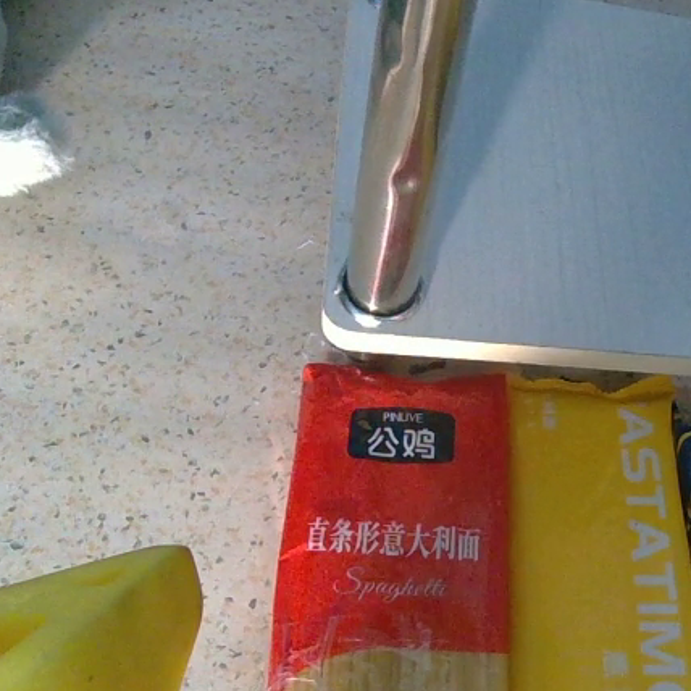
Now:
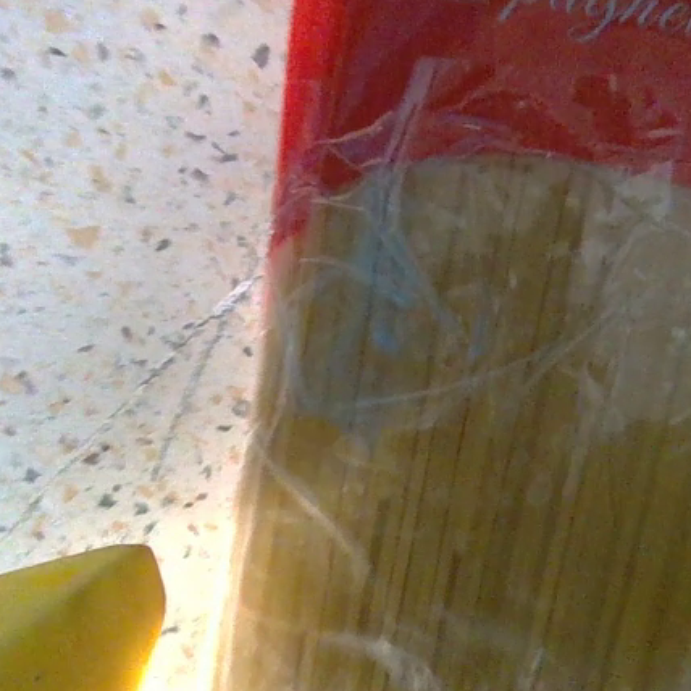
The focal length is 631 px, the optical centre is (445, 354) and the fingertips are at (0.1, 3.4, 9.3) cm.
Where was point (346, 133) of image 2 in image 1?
[303, 648]
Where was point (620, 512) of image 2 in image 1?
out of view
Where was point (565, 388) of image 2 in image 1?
out of view
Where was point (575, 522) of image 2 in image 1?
out of view
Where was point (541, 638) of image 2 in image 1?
out of view
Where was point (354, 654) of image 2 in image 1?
out of view
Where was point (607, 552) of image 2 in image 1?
out of view
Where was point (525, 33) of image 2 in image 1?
[368, 602]
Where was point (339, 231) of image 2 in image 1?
out of view
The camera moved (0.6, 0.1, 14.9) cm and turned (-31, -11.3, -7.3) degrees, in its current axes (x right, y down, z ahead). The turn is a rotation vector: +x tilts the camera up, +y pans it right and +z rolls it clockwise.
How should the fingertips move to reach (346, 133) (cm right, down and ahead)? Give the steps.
Match in image 1: (303, 648)
Lens distortion: too large to triangulate
Depth: about 8.2 cm
Right of the camera = (x - centre x) * depth / focal length = (346 - 445) * 8.2 / 631 = -1.3 cm
Down from the camera = (y - centre y) * depth / focal length = (133 - 354) * 8.2 / 631 = -2.9 cm
From the fingertips = (right, down, depth) - fingertips = (-1.3, -2.9, 8.2) - (0.1, 3.4, 9.3) = (-1.4, -6.3, -1.1) cm
Would the fingertips close on that exact spot? no
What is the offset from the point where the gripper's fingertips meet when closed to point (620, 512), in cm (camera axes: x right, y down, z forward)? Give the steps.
Match in image 1: out of view, so can't triangulate
Depth: about 8.4 cm
Right of the camera = (x - centre x) * depth / focal length = (620 - 445) * 8.4 / 631 = 2.3 cm
Down from the camera = (y - centre y) * depth / focal length = (512 - 354) * 8.4 / 631 = 2.1 cm
From the fingertips = (right, down, depth) - fingertips = (2.3, 2.1, 8.4) - (0.1, 3.4, 9.3) = (2.2, -1.3, -0.9) cm
Would the fingertips close on that exact spot? maybe
